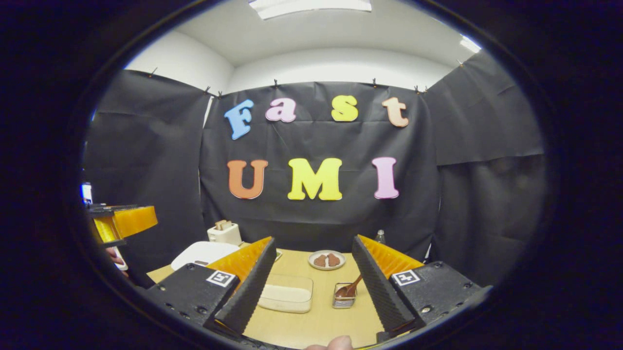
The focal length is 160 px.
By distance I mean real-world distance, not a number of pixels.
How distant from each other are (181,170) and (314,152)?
972 millimetres

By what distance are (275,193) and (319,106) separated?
0.776m

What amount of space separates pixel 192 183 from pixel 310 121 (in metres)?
0.975

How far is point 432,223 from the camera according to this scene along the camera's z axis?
834mm

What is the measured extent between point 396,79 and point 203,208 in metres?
2.097

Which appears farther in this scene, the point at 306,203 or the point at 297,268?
the point at 306,203

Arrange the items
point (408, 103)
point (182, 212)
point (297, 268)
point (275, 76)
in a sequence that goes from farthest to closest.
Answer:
point (275, 76) → point (408, 103) → point (182, 212) → point (297, 268)

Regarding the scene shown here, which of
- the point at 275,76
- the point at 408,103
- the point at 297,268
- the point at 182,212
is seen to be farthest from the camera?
the point at 275,76

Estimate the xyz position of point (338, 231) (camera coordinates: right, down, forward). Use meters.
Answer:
(0.160, 0.381, 0.932)

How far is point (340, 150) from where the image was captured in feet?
3.314

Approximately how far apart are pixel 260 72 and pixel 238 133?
88.7 cm

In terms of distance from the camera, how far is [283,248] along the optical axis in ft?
3.108

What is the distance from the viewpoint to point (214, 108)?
1009 mm

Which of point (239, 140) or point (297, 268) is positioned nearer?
point (297, 268)

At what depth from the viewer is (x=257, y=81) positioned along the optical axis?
1.165m

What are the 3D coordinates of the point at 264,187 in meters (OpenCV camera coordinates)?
(-0.328, 0.068, 1.001)

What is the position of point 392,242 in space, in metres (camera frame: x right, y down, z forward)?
(0.536, 0.499, 0.883)

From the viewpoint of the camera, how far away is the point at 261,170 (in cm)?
100.8

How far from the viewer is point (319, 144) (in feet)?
3.349

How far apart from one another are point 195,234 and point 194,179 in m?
0.440

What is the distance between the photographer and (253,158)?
102.1 centimetres

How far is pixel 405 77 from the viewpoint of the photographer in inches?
40.72

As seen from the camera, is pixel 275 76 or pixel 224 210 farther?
pixel 275 76
